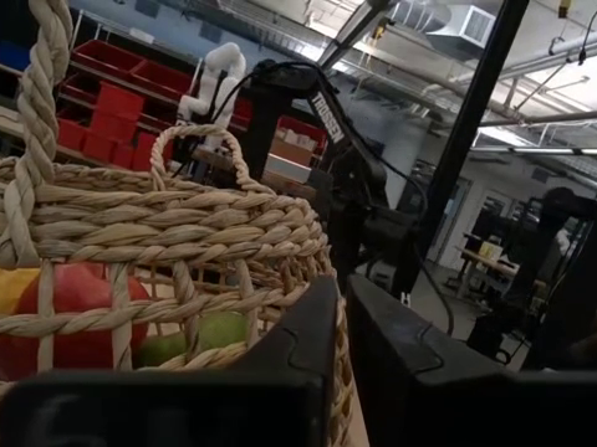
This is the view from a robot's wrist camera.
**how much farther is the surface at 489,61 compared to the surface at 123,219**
approximately 57.6 cm

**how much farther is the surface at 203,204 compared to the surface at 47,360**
approximately 3.7 cm

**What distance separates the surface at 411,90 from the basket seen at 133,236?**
approximately 534.5 cm

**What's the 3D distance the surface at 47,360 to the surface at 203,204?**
approximately 8.3 cm

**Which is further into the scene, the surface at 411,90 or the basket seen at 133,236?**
the surface at 411,90

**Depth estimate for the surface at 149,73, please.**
approximately 474.2 cm

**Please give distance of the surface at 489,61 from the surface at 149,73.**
approximately 473.9 cm

